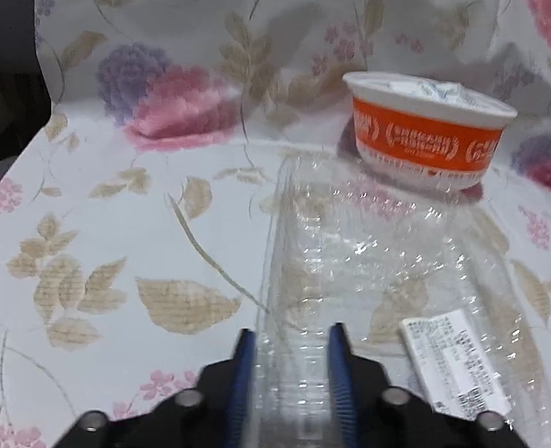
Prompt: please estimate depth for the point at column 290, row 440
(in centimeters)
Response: Approximately 10.1 centimeters

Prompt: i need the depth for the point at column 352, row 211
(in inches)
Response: Approximately 8.0 inches

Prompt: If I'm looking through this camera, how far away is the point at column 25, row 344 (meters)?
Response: Approximately 0.120 meters

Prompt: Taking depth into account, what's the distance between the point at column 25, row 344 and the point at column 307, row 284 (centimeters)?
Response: Approximately 15.5 centimeters

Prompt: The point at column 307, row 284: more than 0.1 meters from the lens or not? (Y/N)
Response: Y

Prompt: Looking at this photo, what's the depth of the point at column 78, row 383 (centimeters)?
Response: Approximately 11.2 centimeters

